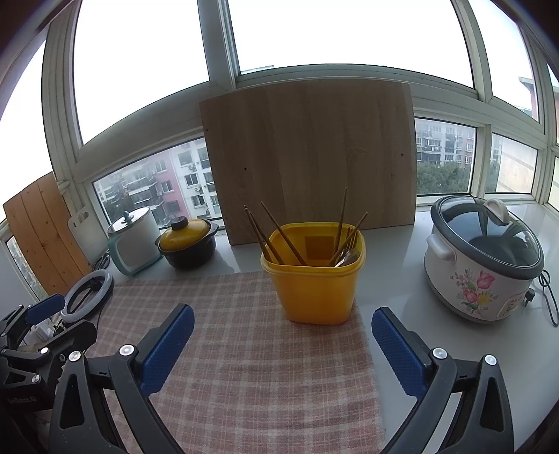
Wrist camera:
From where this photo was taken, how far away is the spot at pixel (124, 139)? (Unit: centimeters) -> The z-distance from the camera to the spot at pixel (124, 139) is 48.6 centimeters.
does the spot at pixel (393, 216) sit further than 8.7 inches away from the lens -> Yes
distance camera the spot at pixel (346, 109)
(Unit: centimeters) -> Relative to the camera, the spot at pixel (346, 109) sits at a depth of 43.0 centimeters.
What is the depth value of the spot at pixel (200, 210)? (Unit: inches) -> Looking through the camera, the spot at pixel (200, 210) is about 27.8 inches away.
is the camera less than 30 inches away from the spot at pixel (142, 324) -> Yes
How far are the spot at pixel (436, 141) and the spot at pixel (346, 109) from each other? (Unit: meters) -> Measured in 3D, the distance from the spot at pixel (436, 141) to the spot at pixel (346, 109) is 0.402 meters.
